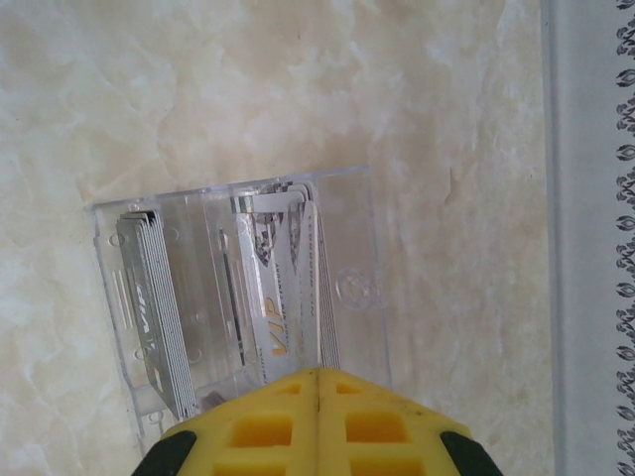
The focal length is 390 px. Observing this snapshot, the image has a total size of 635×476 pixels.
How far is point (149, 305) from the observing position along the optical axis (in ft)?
0.539

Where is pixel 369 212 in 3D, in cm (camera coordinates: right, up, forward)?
(3.5, 2.0, 26.4)

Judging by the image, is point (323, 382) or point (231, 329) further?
point (231, 329)

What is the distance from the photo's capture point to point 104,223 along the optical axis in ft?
0.635

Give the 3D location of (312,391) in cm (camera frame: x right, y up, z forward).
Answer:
(-0.1, -3.0, 7.8)

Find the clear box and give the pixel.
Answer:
(348, 288)

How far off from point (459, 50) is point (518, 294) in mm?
207

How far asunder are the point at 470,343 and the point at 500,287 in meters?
0.055

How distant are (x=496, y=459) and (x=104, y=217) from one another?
369mm

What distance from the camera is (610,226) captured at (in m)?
0.342

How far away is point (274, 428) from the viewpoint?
0.072 metres

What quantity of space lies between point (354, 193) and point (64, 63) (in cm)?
17.0

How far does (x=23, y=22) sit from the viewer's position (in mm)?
173

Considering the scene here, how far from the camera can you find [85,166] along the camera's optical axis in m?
0.188

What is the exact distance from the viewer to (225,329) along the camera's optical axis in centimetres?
22.4

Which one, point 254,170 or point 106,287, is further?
point 254,170

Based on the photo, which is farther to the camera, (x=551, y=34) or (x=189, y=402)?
(x=551, y=34)

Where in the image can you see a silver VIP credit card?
(270, 288)

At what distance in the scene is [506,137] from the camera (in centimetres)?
31.6
